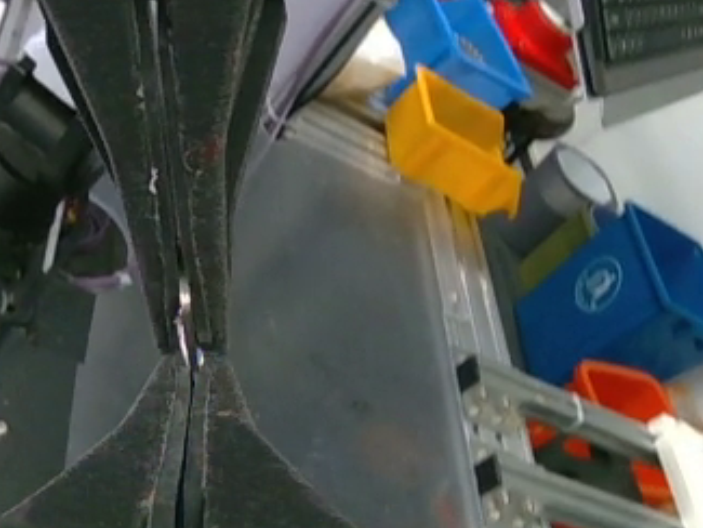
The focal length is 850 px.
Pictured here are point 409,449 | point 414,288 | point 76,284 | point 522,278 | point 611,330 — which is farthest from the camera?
point 522,278

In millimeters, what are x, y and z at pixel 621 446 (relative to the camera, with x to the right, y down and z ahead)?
(285, 196, 947)

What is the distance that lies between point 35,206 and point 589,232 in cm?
223.2

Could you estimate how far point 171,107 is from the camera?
13.2 cm

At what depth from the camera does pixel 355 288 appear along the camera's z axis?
0.839 m

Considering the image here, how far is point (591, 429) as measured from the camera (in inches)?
36.10

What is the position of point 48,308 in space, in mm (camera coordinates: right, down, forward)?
(-219, 32, 592)

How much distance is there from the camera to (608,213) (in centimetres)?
267.1

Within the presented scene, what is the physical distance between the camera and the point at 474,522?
749mm

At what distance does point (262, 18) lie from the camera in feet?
0.571

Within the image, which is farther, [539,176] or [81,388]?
[539,176]

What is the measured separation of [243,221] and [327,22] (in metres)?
0.223

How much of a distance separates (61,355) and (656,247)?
85.23 inches

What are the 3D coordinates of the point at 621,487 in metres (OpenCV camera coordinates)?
(0.281, 0.236, 0.934)

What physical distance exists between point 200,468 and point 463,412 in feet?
2.484

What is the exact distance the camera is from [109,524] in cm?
7.5

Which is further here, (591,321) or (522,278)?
(522,278)

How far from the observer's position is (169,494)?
0.278 ft

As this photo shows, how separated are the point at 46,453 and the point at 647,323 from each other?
6.348 feet

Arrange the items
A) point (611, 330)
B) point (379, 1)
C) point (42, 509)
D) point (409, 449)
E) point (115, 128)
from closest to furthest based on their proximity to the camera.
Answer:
point (42, 509)
point (115, 128)
point (409, 449)
point (379, 1)
point (611, 330)

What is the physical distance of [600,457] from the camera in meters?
0.944
